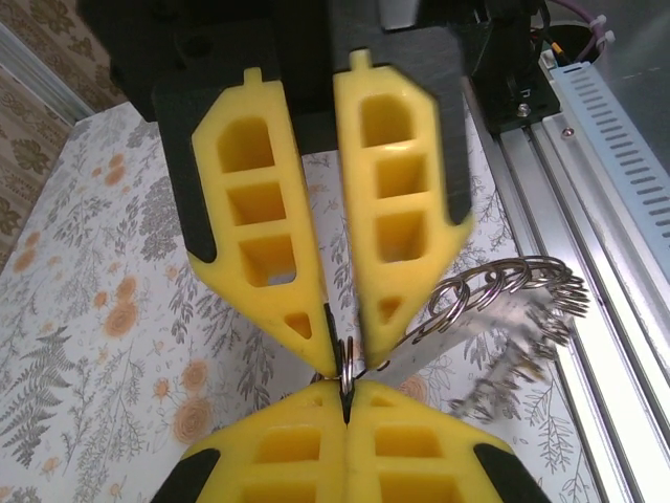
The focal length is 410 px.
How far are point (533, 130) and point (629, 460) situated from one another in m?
0.297

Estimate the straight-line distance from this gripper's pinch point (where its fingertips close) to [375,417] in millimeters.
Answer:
22

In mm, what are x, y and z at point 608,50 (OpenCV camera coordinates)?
(285, -212, 426)

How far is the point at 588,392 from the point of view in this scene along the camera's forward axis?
276 millimetres

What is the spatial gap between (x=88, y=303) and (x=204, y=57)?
0.519m

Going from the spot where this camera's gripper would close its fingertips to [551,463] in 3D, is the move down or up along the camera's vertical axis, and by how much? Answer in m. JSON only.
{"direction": "down", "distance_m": 0.103}

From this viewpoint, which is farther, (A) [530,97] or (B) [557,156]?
(A) [530,97]

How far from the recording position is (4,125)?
71.2 cm

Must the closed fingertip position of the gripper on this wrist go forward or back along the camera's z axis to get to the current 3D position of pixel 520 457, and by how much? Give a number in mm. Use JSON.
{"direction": "forward", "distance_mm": 177}

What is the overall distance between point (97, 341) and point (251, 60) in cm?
48.3

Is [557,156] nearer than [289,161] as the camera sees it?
No

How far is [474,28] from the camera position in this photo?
108mm

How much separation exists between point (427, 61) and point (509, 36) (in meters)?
0.400

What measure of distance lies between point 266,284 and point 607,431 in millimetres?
275

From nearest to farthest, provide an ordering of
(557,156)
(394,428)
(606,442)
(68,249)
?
(394,428) < (606,442) < (557,156) < (68,249)

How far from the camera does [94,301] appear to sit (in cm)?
50.4

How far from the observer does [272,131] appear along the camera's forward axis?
0.267 feet

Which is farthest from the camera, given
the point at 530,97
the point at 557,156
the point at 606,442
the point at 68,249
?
the point at 68,249

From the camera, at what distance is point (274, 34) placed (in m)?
0.093

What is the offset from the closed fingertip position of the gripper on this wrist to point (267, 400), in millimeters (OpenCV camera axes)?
(-64, 95, 261)

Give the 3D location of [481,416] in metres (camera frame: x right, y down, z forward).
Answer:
(0.102, 0.118, 0.291)

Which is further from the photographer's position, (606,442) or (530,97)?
(530,97)

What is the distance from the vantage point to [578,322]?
302 mm

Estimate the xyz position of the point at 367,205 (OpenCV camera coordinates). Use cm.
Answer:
(0.6, -0.9, 8.2)

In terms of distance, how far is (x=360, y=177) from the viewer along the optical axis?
82 mm

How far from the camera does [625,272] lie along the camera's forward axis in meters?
0.307

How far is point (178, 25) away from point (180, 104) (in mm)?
20
